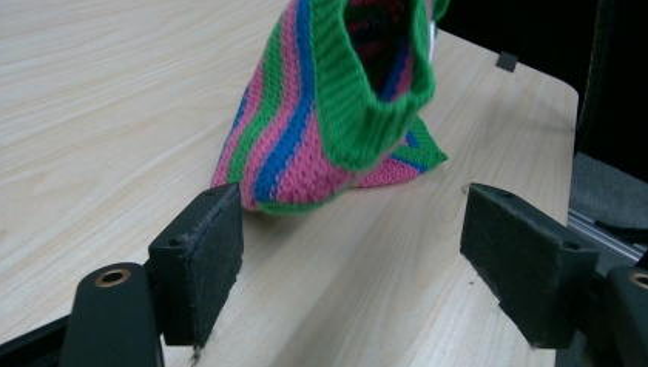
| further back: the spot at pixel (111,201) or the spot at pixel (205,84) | the spot at pixel (205,84) |
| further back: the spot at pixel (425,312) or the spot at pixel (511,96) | the spot at pixel (511,96) |
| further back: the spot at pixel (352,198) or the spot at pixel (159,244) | the spot at pixel (352,198) |
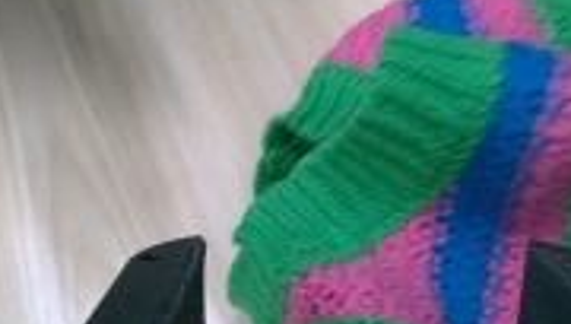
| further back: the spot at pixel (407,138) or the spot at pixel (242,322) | the spot at pixel (242,322) |
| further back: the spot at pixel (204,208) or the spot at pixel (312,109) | the spot at pixel (204,208) |
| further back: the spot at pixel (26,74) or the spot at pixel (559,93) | the spot at pixel (26,74) |
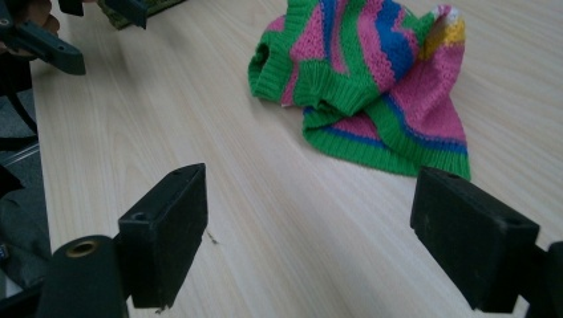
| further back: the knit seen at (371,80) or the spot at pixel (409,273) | the knit seen at (371,80) |
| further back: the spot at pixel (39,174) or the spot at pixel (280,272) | the spot at pixel (39,174) |
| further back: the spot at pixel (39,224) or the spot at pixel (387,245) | the spot at pixel (39,224) |
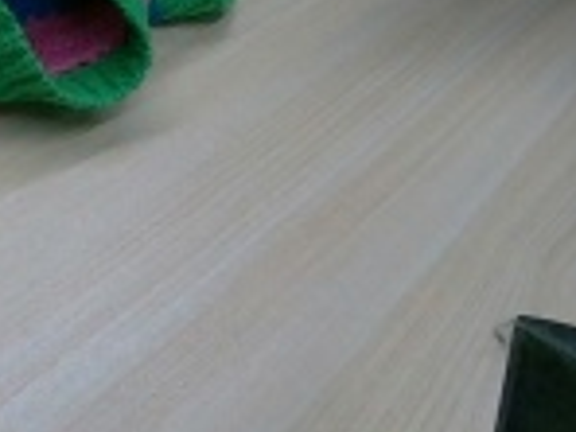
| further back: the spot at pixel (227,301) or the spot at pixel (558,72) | the spot at pixel (558,72) |
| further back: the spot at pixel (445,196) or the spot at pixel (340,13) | the spot at pixel (340,13) |
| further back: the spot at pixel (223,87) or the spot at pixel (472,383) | the spot at pixel (223,87) |
